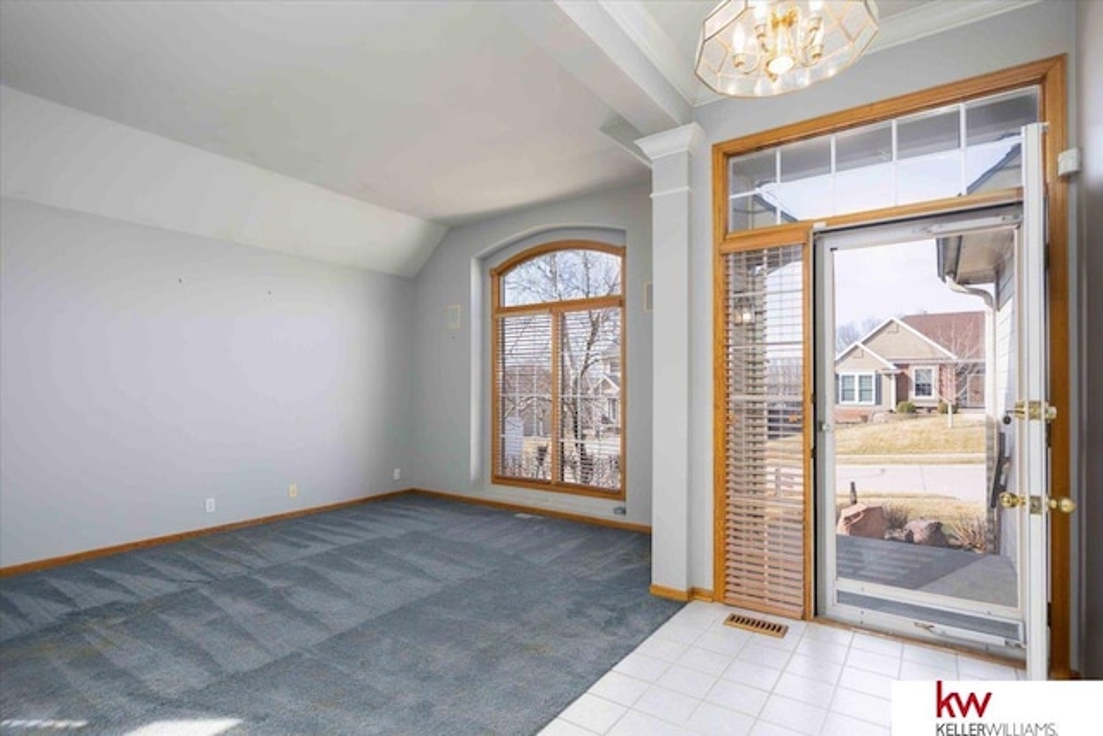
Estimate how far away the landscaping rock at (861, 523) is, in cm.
302.3
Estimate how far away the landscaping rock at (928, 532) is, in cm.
286.5
